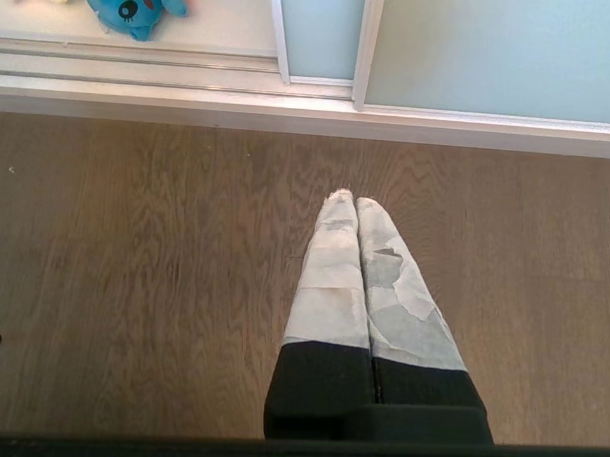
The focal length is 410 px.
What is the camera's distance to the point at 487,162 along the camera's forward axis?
29.31 inches

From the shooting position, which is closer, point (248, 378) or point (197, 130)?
point (248, 378)

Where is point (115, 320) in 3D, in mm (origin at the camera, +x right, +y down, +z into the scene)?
(-307, 150, 670)

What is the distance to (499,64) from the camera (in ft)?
1.778

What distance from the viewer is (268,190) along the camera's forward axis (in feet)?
2.381

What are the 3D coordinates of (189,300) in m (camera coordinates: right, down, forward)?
(-0.190, 0.119, 0.678)

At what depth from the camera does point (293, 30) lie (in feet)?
1.831

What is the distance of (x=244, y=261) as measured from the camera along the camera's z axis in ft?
2.279

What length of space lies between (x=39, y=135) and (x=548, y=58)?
0.836 meters

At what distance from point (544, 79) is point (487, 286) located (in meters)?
0.336

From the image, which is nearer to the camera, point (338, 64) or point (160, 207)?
point (338, 64)

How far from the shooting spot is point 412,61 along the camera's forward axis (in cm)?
55.5

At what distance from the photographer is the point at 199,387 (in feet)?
2.110

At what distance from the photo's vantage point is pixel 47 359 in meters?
0.655

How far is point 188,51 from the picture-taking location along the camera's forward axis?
2.315 feet

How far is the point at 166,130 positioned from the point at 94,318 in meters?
0.348

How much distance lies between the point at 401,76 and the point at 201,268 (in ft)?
1.435

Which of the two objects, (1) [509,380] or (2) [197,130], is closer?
(1) [509,380]

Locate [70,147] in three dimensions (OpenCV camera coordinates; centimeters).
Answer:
(-42.5, -14.7, 74.7)

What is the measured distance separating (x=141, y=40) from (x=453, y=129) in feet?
1.781

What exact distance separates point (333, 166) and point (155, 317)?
1.296 ft
